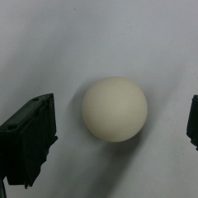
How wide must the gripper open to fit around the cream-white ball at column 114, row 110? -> 3.7 centimeters
